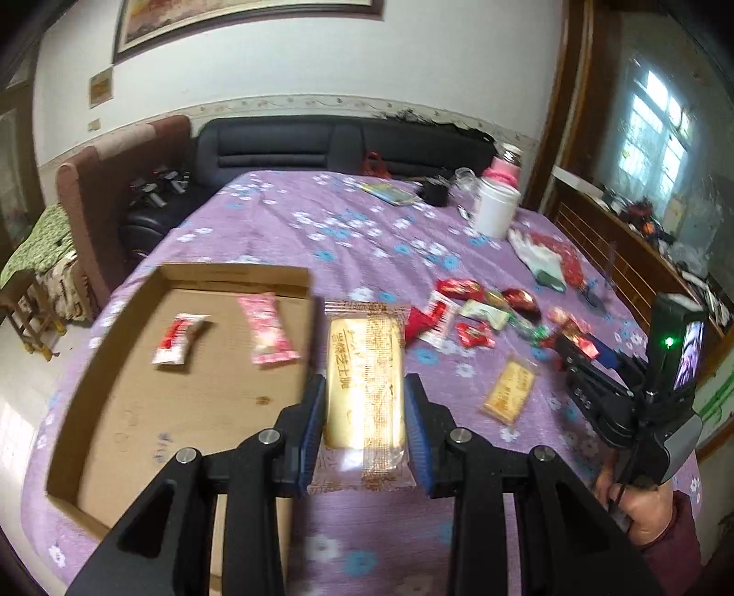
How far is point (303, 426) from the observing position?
0.263ft

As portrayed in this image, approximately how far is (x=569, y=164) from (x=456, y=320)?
4.873 feet

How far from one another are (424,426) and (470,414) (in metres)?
0.18

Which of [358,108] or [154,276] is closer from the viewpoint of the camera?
[154,276]

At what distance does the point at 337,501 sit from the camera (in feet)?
0.55

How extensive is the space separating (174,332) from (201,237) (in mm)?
222

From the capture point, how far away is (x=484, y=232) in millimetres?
513

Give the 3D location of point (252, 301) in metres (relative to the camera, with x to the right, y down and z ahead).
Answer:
(-0.116, -0.007, 0.275)

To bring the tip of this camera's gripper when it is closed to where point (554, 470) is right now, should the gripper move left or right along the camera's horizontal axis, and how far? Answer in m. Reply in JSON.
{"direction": "right", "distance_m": 0.052}

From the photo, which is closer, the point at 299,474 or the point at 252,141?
the point at 299,474

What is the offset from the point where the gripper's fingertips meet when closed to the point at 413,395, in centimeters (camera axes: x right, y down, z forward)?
(1.8, -0.3, -3.3)

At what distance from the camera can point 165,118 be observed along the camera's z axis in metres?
1.06

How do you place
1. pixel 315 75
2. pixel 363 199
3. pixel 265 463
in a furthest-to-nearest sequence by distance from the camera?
1. pixel 315 75
2. pixel 363 199
3. pixel 265 463

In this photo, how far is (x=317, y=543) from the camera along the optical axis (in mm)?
141

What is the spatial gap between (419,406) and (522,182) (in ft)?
6.70

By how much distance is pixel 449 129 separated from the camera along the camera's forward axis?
4.491 ft

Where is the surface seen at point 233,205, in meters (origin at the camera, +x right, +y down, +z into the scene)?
(-0.259, -0.204, 0.489)

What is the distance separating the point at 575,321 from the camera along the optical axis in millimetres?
334

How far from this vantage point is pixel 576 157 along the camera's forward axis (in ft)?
3.45

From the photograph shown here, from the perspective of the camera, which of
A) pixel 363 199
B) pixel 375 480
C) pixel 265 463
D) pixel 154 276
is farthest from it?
pixel 363 199

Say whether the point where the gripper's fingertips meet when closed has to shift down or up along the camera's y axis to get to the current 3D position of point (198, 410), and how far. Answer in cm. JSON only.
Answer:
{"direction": "down", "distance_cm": 5.2}

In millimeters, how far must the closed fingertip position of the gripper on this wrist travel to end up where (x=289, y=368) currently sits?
137

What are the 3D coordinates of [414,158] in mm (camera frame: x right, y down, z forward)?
(272, -817, 1366)

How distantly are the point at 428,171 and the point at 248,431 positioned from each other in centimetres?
154.4

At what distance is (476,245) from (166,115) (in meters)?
2.06

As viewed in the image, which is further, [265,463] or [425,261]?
[425,261]

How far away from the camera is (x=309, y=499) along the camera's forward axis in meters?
0.17
